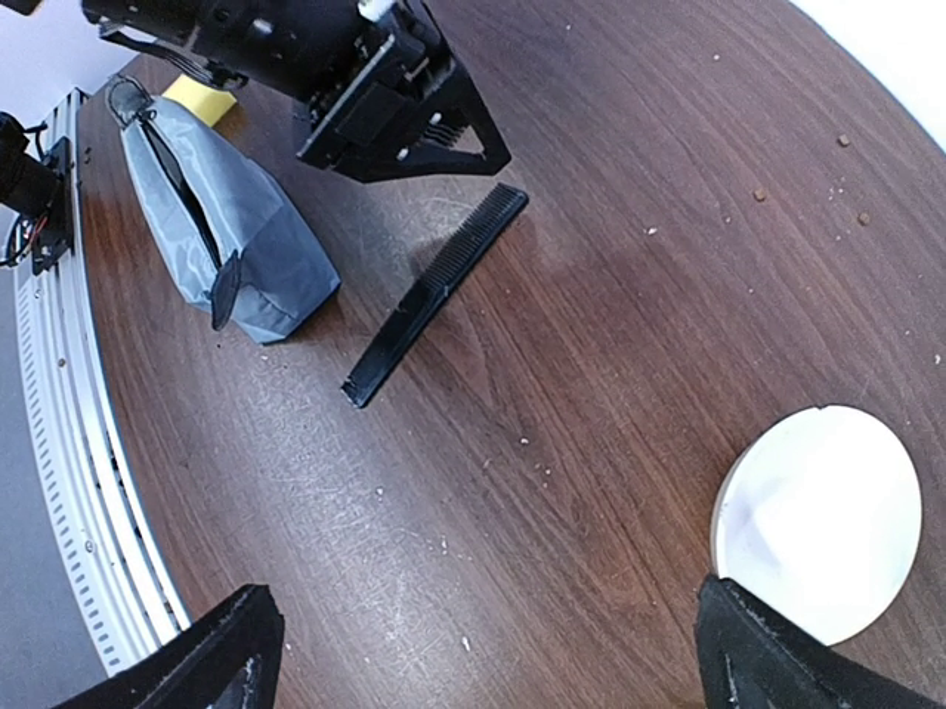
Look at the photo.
Along the camera axes (x right, y down, z forward), how far is the soft grey pouch from the camera in each direction? Give signed values in cm. (-12.3, -4.9, 23.9)
